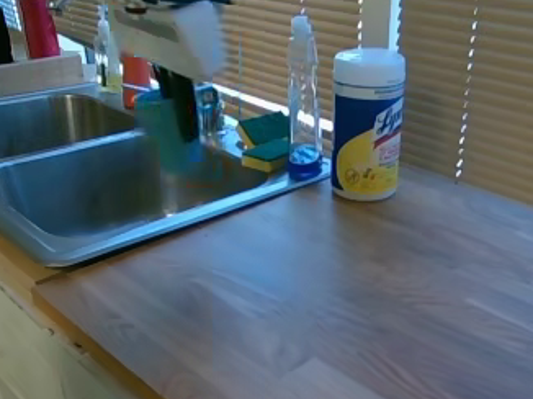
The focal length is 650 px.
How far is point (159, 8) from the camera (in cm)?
66.1
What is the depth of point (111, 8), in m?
0.77
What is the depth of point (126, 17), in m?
0.75
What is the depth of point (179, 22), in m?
0.65
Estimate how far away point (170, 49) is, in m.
0.70
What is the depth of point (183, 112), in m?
0.78
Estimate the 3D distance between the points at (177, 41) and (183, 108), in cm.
10.3
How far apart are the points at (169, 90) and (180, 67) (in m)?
0.07
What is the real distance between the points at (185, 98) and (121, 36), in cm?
11.3
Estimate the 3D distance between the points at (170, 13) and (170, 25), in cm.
3.4
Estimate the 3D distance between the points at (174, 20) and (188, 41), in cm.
2.4
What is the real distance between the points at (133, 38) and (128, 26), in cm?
1.3
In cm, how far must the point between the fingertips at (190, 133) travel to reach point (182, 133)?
1.2
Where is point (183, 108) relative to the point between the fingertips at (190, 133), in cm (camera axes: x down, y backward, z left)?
-2.0, 3.9, 0.0
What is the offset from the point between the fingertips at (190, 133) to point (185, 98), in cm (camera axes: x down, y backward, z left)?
-3.0, 4.5, -0.3
